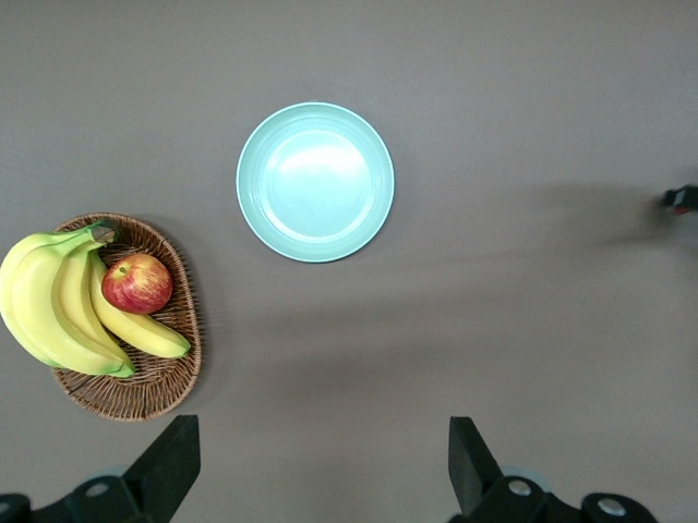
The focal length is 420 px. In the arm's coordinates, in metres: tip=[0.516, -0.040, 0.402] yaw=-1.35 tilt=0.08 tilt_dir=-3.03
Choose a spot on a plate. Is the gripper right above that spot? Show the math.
Plate: pixel (316, 182)
Going straight down, the gripper lands at: (347, 263)
Gap right in the picture ≈ -0.037 m
Gap up in the picture ≈ 0.107 m
Picture right, in the arm's axes = (cos(yaw), sin(yaw)) = (cos(-1.35), sin(-1.35)) = (0.219, -0.976)
Picture up, in the arm's axes = (-sin(yaw), cos(yaw)) = (0.976, 0.219)
Move = gap right × picture right + gap up × picture up = -0.037 × (0.219, -0.976) + 0.107 × (0.976, 0.219) = (0.096, 0.060) m
Target = tip + move = (0.516, -0.040) + (0.096, 0.060) = (0.612, 0.020) m
Length of the move = √(0.096² + 0.060²) = 0.113 m
Lined up (within 0.02 m)? 0.113 ≥ 0.02, so no
